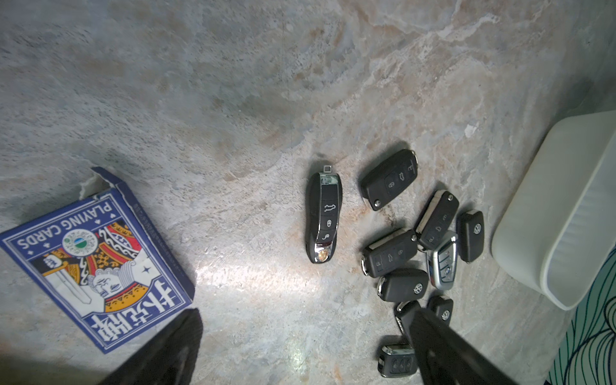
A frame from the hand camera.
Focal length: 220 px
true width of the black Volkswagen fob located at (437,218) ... 31 mm
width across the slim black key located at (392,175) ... 33 mm
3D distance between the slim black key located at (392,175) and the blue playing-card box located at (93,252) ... 223 mm
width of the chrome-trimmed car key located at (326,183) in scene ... 26 mm
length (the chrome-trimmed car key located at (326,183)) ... 80 mm
